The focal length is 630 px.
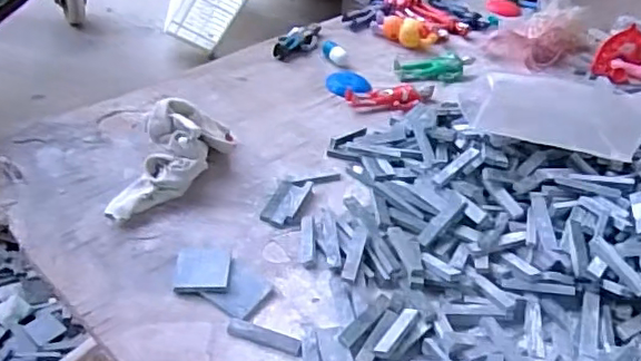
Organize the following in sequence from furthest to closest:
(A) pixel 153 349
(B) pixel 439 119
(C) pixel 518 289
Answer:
(B) pixel 439 119 > (C) pixel 518 289 > (A) pixel 153 349

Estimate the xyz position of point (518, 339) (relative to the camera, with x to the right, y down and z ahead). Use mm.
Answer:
(179, 144, 572)

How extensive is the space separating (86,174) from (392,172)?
33.6 centimetres

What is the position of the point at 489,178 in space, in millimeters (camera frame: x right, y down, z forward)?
(180, -2, 673)

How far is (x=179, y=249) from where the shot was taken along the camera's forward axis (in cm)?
61.1

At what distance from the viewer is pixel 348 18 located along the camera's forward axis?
999 millimetres

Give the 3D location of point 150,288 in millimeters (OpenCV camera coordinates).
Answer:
(-156, 98, 578)

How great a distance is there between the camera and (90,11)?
1.727 metres

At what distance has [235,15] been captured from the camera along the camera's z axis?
1.675 meters

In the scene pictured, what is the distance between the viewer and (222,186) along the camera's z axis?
0.685 metres

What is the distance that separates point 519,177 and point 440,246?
11.5 centimetres

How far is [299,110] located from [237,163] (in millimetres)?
150

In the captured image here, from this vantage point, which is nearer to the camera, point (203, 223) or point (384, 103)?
point (203, 223)

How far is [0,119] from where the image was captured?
1.394m

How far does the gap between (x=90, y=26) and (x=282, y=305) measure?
4.521 feet

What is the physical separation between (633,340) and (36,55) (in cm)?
142.6

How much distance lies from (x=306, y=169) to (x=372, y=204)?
0.095 meters

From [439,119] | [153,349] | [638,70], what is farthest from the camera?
[638,70]

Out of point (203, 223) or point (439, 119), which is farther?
point (439, 119)

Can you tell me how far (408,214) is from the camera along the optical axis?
0.678 metres

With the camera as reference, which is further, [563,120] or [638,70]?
[638,70]

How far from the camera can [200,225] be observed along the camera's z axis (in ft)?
2.097

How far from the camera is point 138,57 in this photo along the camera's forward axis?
165.9cm
